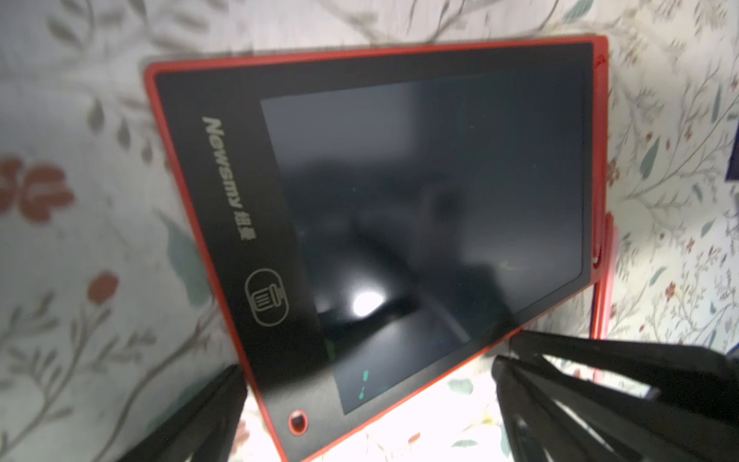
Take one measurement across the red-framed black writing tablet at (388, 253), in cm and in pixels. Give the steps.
True size ≈ 13.9 cm
Edge pixels: (375, 49), (399, 402)
Size in pixels = √((399 − 375)² + (402 − 49)²) = 354 px
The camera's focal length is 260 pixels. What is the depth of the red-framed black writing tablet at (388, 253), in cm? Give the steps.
Depth = focal length × true size ÷ size in pixels = 260 × 13.9 ÷ 354 = 10.2 cm
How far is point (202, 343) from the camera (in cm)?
8.9
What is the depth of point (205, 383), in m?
0.091
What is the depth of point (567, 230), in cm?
15.8
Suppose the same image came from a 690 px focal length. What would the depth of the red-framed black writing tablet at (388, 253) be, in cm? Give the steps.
Depth = focal length × true size ÷ size in pixels = 690 × 13.9 ÷ 354 = 27.1 cm
